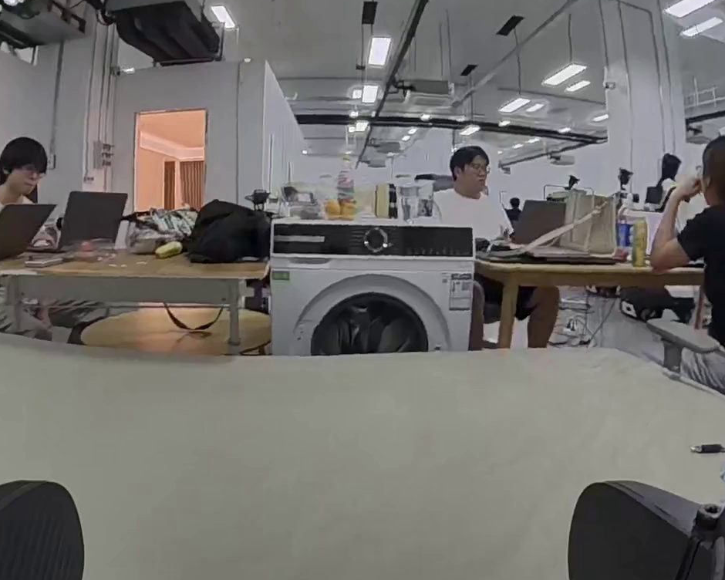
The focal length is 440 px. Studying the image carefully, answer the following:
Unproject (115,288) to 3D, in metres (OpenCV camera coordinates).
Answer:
(-0.662, -0.001, 1.053)

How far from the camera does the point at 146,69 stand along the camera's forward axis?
17.564 ft

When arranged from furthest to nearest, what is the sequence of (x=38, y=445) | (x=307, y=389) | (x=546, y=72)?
(x=546, y=72), (x=307, y=389), (x=38, y=445)

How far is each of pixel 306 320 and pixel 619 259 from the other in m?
1.031

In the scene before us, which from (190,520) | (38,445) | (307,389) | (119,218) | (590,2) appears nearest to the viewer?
(190,520)

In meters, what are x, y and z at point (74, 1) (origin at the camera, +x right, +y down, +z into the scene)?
(-3.795, -3.886, 4.147)

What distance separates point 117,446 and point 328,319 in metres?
0.808

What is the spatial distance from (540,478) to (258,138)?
610.9 centimetres

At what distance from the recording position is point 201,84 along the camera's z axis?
5519mm

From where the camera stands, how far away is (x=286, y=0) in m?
6.856

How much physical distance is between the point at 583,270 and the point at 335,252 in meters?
0.741

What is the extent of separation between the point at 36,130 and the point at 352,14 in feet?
19.570

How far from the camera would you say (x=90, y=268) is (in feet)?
3.126

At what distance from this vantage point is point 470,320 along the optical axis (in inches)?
50.11

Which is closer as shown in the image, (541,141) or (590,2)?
(590,2)

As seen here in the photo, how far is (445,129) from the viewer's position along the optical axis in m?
7.817

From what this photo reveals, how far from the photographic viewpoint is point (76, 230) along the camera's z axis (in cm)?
125.7

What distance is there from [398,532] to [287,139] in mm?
7657

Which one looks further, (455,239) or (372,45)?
(372,45)

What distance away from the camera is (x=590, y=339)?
3.027 metres

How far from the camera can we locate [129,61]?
5455 mm

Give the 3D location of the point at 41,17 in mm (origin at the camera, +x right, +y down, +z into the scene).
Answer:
(-3838, -3315, 3638)

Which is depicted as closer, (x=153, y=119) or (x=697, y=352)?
(x=697, y=352)
